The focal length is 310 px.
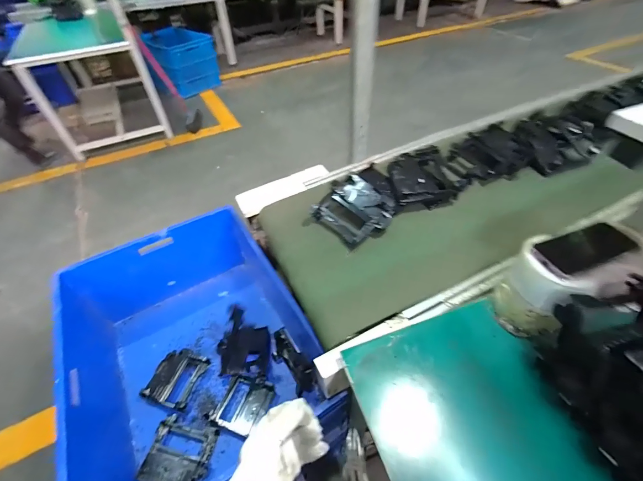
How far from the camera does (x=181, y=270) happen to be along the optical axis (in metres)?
1.25

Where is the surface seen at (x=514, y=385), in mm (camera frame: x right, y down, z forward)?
(366, 275, 592)

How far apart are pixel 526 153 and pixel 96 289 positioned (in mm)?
1424

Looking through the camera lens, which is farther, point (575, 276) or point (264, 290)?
point (264, 290)

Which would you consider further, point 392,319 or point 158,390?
point 158,390

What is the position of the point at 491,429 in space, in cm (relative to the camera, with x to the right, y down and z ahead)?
(34.8, 38.8, 63.9)

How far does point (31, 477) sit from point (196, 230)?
1.11 meters

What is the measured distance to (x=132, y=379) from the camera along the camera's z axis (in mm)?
1068

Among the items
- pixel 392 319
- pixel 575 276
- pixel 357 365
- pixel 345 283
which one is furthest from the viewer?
pixel 345 283

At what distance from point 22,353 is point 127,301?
928 mm

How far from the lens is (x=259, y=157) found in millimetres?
2413

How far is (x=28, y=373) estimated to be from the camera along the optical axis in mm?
1572

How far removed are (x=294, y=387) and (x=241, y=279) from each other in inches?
20.34

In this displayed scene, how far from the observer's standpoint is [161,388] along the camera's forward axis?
1023 mm

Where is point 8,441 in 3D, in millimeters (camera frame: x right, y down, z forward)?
(-1193, 768, 1189)

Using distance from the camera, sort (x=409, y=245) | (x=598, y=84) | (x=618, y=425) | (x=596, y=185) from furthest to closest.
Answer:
(x=598, y=84)
(x=596, y=185)
(x=409, y=245)
(x=618, y=425)

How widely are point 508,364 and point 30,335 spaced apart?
2061mm

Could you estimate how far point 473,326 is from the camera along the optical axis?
2.143 feet

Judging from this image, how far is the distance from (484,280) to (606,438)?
0.33 meters

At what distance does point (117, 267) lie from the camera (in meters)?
1.07

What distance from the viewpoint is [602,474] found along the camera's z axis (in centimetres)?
44.3

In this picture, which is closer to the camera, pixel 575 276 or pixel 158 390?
pixel 575 276

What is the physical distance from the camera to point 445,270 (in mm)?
834
